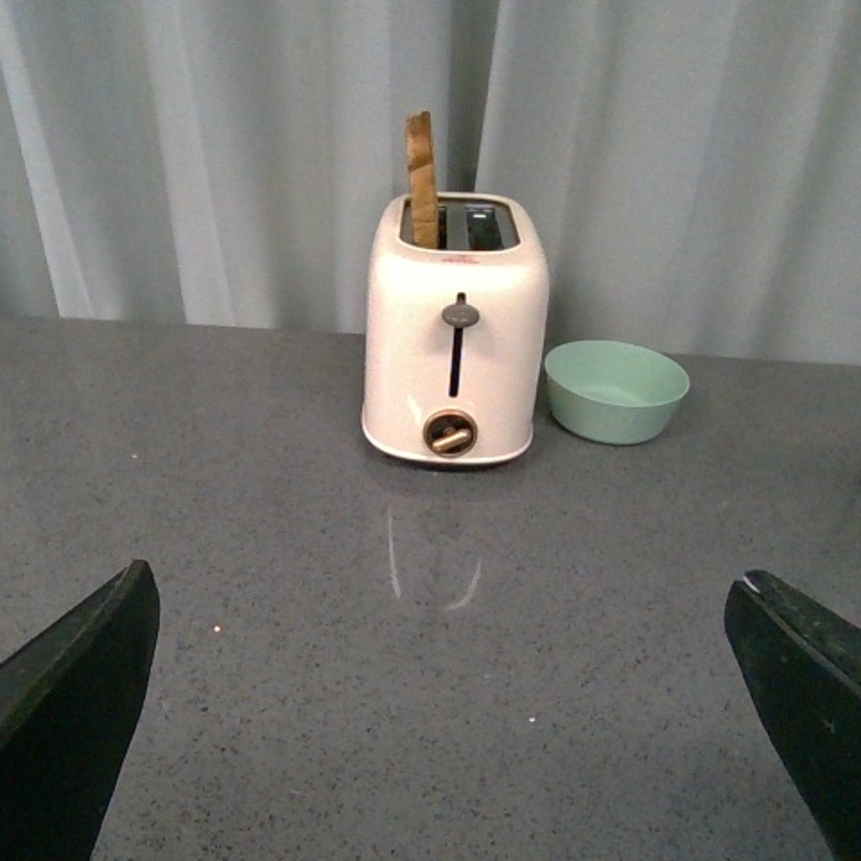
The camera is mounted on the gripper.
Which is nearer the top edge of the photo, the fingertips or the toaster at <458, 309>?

The toaster at <458, 309> is closer to the top edge than the fingertips.

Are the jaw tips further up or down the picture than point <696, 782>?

The jaw tips are further up in the picture.

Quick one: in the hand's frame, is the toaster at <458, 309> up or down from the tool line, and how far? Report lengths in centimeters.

It's 8.8 centimeters down in the gripper's frame.

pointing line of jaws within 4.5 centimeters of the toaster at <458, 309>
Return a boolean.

false

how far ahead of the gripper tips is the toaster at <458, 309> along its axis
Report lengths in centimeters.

36.4 centimeters from the fingertips.

